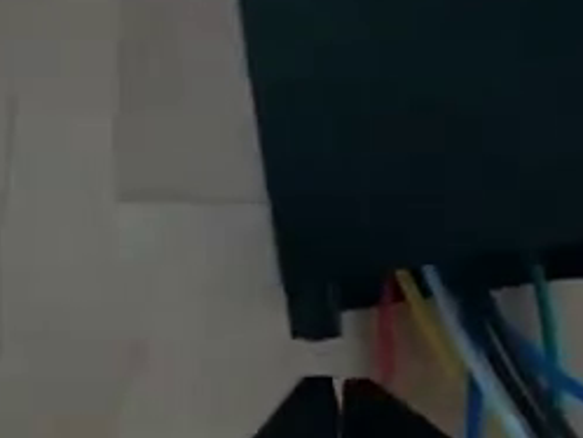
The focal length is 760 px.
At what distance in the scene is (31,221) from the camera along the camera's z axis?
5.17 inches

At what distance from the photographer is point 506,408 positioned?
0.12 metres

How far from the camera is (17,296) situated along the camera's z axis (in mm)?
130

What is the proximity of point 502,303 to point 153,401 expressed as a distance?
2.45 inches

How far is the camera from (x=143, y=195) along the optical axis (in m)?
0.13

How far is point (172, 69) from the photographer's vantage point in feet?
0.44

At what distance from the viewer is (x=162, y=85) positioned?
135mm

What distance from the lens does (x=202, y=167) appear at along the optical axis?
0.13 meters

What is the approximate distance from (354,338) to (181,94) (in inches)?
2.06

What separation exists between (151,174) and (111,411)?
4.2 cm

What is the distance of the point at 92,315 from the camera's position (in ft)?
0.43

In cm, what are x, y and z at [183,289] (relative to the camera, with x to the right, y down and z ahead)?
(-1.9, 1.2, 13.1)

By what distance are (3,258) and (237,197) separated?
0.04 meters

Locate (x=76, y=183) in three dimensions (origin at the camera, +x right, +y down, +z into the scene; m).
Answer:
(-0.038, -0.006, 0.132)

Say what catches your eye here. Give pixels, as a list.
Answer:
- red wire (387, 333)
- cables (525, 404)
